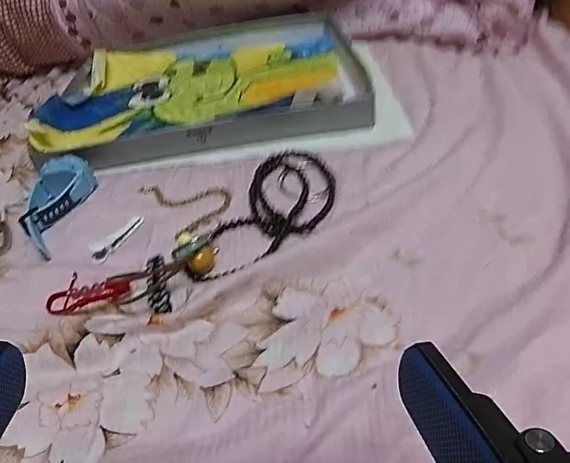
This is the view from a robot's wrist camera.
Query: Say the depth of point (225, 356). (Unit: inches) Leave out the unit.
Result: 9.7
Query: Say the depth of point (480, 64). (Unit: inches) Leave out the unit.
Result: 18.7
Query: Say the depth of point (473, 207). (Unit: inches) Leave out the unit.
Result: 12.1
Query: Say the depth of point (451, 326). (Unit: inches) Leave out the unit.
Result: 9.5
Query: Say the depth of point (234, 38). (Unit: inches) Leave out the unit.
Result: 22.7
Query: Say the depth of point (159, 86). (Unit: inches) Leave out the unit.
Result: 21.2
